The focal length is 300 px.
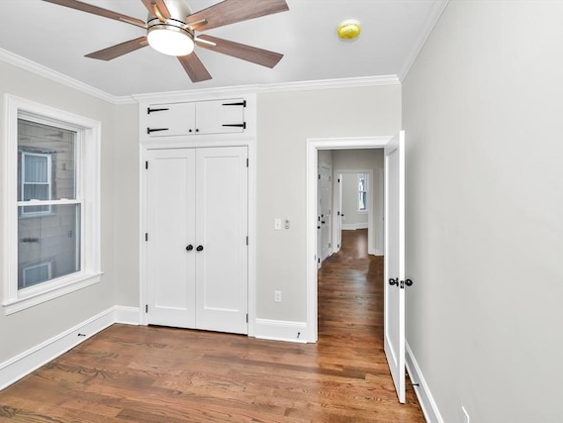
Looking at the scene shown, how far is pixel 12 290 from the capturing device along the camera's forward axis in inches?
98.1

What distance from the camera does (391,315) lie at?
104 inches

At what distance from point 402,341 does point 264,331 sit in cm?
154

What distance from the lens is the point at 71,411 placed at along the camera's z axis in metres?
2.14

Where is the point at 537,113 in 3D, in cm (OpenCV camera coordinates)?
(79, -30, 93)

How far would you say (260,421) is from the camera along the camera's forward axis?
2.03 metres

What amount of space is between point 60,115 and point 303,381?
10.7ft

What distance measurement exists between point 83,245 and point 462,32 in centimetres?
380

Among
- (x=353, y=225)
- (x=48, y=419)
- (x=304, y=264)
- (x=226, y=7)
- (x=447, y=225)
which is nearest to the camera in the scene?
(x=226, y=7)

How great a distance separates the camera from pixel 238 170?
330 cm

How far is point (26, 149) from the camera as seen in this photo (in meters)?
2.71

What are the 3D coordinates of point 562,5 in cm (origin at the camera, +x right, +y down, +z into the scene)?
(76, -56, 83)

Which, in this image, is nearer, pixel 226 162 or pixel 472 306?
pixel 472 306

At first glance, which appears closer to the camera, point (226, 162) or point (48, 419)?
point (48, 419)

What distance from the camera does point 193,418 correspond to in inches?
81.3

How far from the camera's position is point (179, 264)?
3.48 metres

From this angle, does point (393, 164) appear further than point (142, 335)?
No

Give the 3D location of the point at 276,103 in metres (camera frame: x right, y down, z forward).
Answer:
(-0.05, -1.13, 3.19)

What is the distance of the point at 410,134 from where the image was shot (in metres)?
2.61

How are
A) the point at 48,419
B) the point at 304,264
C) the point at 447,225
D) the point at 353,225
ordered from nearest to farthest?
the point at 447,225
the point at 48,419
the point at 304,264
the point at 353,225

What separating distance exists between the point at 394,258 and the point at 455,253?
2.99ft

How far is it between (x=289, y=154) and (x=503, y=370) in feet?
8.11

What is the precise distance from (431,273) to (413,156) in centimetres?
98
